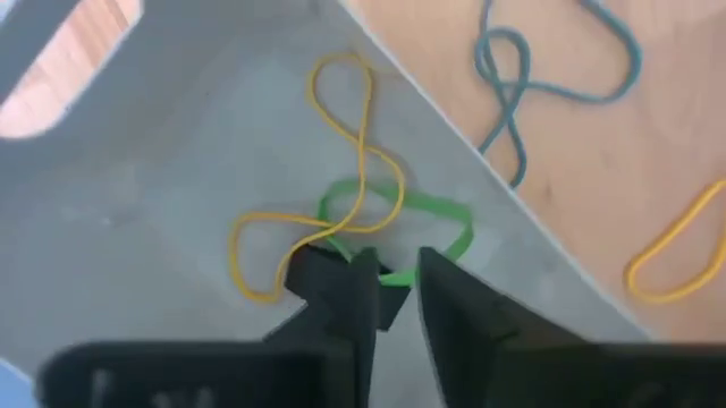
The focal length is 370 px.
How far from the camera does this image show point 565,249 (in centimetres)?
16.7

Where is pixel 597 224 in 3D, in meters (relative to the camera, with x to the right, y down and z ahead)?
(0.105, 0.010, 0.163)

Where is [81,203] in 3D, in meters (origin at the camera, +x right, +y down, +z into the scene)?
(-0.129, 0.001, 0.168)

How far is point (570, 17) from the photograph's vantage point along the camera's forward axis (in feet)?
0.470

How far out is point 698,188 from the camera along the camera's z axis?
156 mm

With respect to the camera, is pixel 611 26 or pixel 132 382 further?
pixel 611 26

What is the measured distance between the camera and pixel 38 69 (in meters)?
0.165

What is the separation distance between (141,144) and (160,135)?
11mm

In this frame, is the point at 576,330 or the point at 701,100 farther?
the point at 576,330

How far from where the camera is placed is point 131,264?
0.169 m

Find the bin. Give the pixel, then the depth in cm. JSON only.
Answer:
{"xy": [149, 215], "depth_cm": 17.4}

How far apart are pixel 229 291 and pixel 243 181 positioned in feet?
0.179

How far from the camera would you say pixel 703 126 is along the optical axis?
150 millimetres

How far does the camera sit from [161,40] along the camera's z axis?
0.157m

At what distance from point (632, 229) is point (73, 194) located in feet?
0.830

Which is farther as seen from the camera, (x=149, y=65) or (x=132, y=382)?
(x=149, y=65)

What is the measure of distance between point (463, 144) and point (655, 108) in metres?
0.078

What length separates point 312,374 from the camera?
0.035 meters

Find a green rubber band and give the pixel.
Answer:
(438,211)
